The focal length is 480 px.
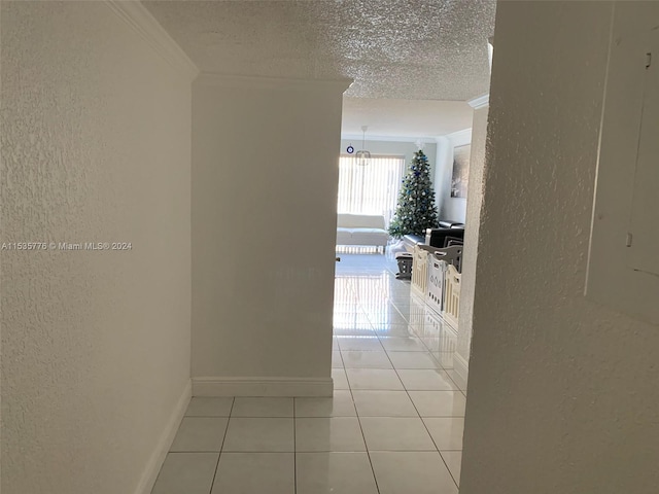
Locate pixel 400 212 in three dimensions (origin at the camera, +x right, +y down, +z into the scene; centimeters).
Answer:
(139, -68, 943)

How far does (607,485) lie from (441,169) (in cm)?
956

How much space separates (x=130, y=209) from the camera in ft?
6.07

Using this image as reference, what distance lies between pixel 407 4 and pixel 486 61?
3.02ft

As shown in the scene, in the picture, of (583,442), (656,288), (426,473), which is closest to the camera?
(656,288)

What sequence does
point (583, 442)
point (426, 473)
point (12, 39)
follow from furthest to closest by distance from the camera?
point (426, 473)
point (12, 39)
point (583, 442)

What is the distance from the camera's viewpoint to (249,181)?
3.04 meters

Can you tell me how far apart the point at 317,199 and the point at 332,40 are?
3.69 feet

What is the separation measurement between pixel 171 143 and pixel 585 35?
2.18 metres

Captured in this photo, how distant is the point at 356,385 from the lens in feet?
11.3

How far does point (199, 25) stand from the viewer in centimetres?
200

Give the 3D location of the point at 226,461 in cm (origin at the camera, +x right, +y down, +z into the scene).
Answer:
(-54, 111, 247)

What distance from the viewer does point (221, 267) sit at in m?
3.11

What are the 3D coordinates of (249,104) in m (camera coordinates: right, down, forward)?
(-0.50, -0.89, 2.97)

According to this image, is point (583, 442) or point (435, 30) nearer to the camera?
point (583, 442)

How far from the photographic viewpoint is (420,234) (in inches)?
363

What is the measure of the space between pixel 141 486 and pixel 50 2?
1.89 meters

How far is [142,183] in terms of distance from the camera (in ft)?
6.57

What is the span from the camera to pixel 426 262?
581cm

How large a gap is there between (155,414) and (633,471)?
2.22 m

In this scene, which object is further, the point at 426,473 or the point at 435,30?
the point at 426,473

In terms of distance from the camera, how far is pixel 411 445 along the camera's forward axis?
2684 mm

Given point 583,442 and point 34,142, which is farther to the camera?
point 34,142
